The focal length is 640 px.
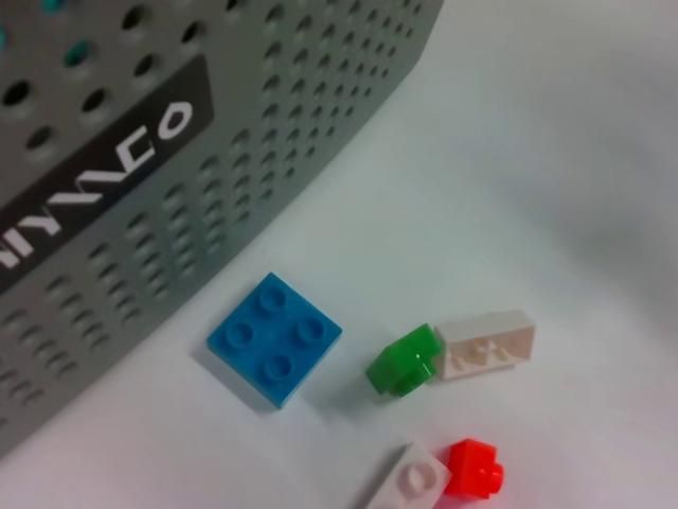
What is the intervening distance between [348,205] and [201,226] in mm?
83

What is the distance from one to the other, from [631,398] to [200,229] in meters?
0.16

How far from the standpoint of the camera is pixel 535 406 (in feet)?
0.71

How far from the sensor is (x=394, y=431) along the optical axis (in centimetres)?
20.7

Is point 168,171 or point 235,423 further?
point 235,423

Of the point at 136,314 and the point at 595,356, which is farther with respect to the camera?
the point at 595,356

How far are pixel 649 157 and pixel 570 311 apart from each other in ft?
0.26

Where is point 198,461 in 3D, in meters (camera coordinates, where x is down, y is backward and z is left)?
(0.061, -0.196, 0.040)

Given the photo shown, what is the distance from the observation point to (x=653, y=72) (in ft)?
0.93

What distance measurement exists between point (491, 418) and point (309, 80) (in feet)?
0.41

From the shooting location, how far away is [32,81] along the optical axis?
3.41 inches

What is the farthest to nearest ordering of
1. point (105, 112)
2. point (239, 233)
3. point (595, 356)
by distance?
point (595, 356) > point (239, 233) > point (105, 112)

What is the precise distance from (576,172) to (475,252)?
0.190 feet

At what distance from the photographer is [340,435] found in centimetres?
20.4

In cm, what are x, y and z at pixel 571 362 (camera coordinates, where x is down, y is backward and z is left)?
(3.6, -22.4, -8.2)

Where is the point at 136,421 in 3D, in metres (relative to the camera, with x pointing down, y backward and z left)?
(0.050, -0.198, 0.060)

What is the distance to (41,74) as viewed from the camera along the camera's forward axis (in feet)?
0.29

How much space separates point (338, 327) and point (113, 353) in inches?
2.70

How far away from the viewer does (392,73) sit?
0.22 m

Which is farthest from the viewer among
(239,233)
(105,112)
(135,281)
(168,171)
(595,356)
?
(595,356)

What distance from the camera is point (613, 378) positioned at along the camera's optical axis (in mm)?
223

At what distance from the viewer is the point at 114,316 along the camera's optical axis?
0.16m

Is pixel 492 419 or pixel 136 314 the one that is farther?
pixel 492 419
